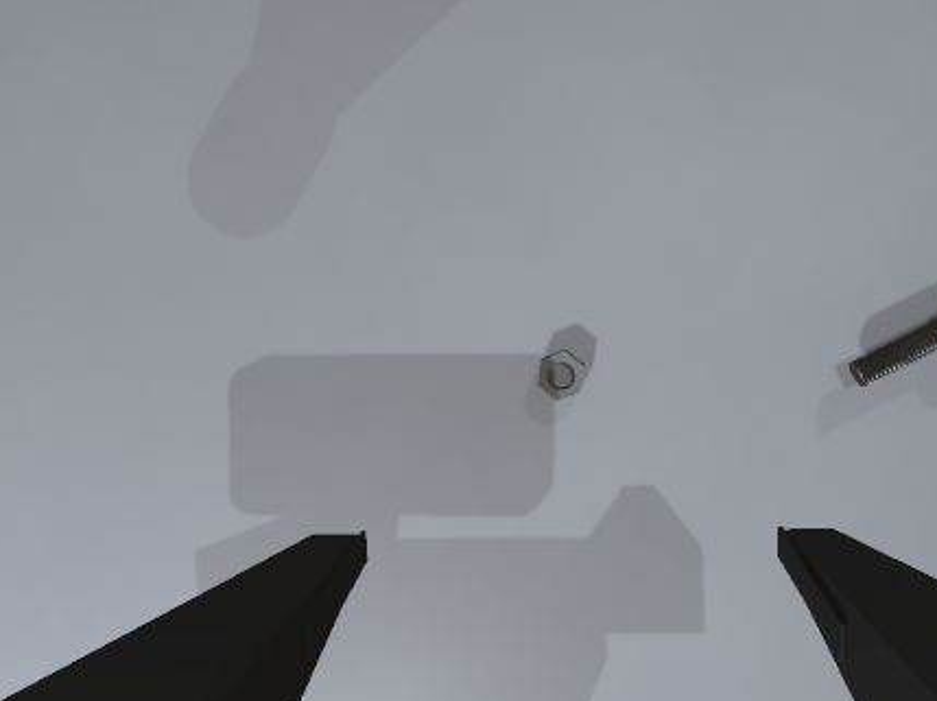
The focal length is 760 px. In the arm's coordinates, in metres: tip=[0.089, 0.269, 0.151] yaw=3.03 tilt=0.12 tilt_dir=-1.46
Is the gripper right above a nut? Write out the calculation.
Nut: pixel (560, 389)
Spot straight below the gripper: (578, 422)
Error right in the picture ≈ -0.004 m
Error up in the picture ≈ 0.011 m
Picture right, in the arm's axes = (cos(yaw), sin(yaw)) = (cos(3.03), sin(3.03)) = (-0.994, 0.111)
Picture up, in the arm's axes = (-sin(yaw), cos(yaw)) = (-0.111, -0.994)
Move = error right * picture right + error up * picture up = -0.004 * (-0.994, 0.111) + 0.011 * (-0.111, -0.994) = (0.003, -0.011) m
Target = tip + move = (0.089, 0.269) + (0.003, -0.011) = (0.092, 0.258) m
Length of the move = sqrt(0.003^2 + (-0.011)^2) = 0.011 m
Lined up (within 0.02 m)? 0.011 < 0.02, so yes
